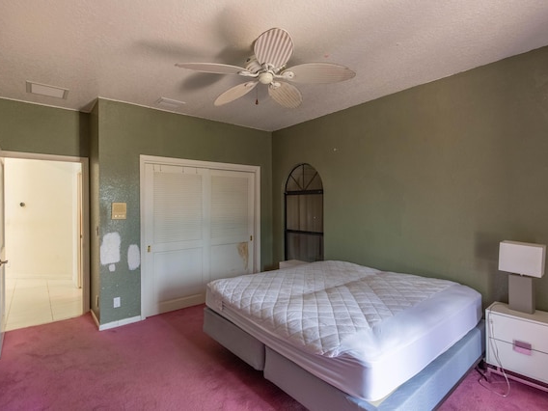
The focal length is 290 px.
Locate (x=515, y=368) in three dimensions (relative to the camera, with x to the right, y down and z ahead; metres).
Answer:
(1.77, 1.20, 2.20)

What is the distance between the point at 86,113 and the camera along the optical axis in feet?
11.7

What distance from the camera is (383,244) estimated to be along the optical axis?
330 cm

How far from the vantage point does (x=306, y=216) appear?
436cm

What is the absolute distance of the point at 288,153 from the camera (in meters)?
4.47

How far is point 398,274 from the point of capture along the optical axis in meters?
2.95

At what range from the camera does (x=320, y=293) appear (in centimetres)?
239

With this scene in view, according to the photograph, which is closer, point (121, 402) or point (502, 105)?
point (121, 402)

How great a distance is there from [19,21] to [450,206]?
11.9 feet

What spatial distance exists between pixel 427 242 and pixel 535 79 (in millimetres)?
1571

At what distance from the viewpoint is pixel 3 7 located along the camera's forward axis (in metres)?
1.68

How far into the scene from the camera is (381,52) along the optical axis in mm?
2302

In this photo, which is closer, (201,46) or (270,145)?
(201,46)

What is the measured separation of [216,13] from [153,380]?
2.69m

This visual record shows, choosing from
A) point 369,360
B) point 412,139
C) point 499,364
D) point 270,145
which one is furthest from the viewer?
point 270,145

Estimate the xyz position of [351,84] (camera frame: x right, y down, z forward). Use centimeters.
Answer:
(76, -120, 291)

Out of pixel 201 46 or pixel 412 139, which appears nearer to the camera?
pixel 201 46

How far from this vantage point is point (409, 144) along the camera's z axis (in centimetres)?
309

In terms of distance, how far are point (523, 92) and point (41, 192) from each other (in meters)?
7.00

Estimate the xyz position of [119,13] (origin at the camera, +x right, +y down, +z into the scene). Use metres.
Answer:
(-0.96, -1.18, 1.77)

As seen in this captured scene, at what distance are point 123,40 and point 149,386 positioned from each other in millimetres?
2578

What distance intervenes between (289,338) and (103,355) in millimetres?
1963

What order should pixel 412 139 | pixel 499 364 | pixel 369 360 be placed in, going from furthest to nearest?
pixel 412 139 → pixel 499 364 → pixel 369 360
